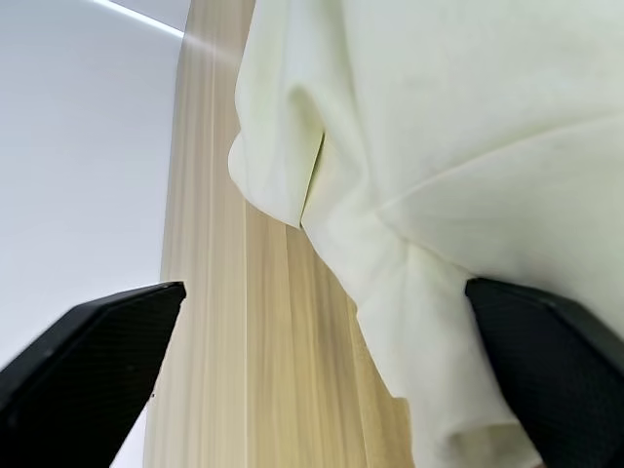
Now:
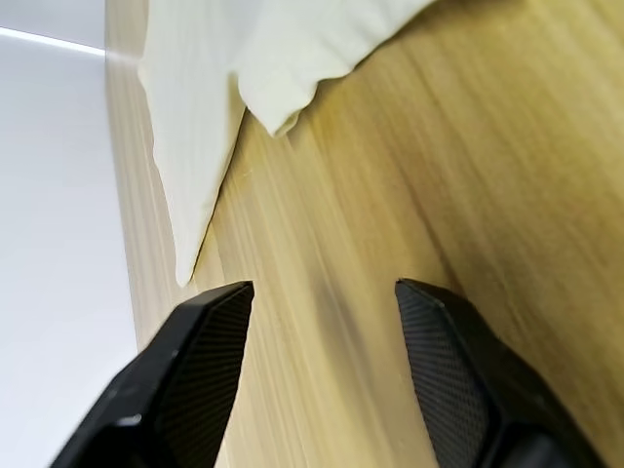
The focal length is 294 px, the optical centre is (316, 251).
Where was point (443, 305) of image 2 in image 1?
on the gripper
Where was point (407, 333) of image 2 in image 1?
on the gripper
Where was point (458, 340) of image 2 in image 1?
on the gripper
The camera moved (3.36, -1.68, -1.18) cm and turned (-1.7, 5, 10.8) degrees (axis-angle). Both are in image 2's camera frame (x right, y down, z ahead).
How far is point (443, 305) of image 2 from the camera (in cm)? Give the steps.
Match in image 1: it moves with the camera, so can't triangulate
Depth ≈ 6.8 cm
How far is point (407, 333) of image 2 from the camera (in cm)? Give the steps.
Match in image 1: it moves with the camera, so can't triangulate
Depth ≈ 8.7 cm
